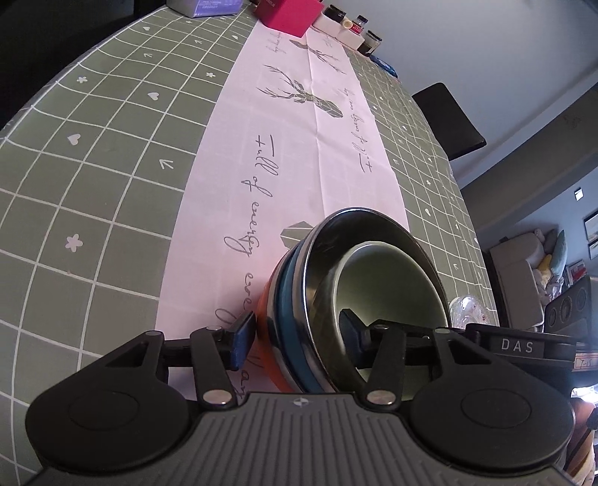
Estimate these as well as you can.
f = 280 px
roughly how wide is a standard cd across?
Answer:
a standard cd is about 12 centimeters across.
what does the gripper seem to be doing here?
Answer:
handling a stack of nested bowls
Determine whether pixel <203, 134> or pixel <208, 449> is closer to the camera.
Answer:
pixel <208, 449>
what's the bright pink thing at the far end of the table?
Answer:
a box
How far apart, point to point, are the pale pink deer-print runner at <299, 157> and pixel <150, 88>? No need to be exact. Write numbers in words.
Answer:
two hundred three millimetres
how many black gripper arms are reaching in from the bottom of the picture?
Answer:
there are two gripper arms.
